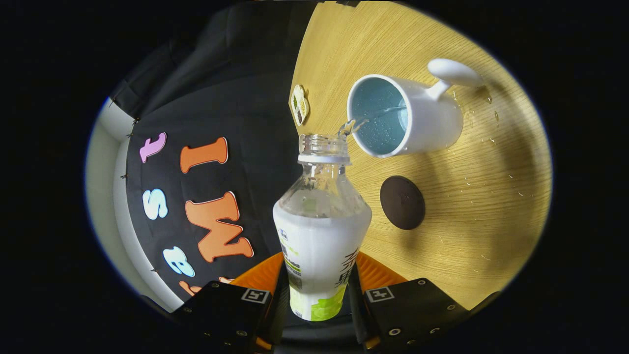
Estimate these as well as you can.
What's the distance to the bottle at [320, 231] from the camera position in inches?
The depth is 3.1 inches.
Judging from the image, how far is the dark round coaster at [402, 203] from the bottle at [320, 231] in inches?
I'd say 8.4 inches.
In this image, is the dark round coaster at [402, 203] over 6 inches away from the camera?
yep
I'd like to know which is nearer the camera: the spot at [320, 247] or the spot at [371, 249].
Going with the spot at [320, 247].
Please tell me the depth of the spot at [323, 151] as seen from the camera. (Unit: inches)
It's 3.6 inches away.
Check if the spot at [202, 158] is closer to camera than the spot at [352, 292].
nope
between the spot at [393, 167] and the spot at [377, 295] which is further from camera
The spot at [393, 167] is deeper.
